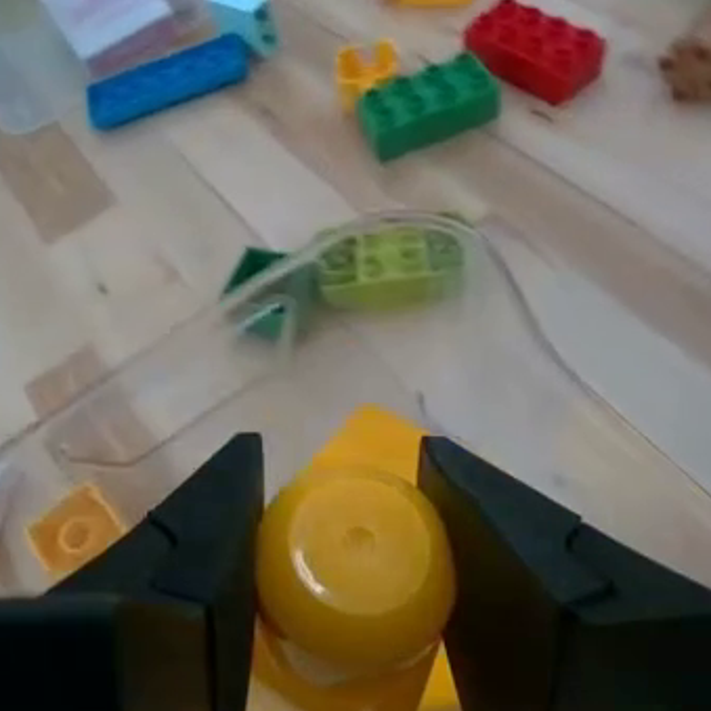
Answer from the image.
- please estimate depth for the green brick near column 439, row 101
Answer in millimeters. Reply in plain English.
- Relative to the camera, the green brick near column 439, row 101 sits at a depth of 329 mm.
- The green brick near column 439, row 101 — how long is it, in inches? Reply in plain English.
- The longest measurement of the green brick near column 439, row 101 is around 2.6 in.
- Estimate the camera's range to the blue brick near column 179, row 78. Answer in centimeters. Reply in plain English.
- Looking through the camera, the blue brick near column 179, row 78 is about 40.8 cm away.
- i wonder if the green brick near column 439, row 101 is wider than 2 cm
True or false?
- True.
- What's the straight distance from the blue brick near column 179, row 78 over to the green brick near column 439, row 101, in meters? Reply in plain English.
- Going straight from the blue brick near column 179, row 78 to the green brick near column 439, row 101 covers 0.164 m.
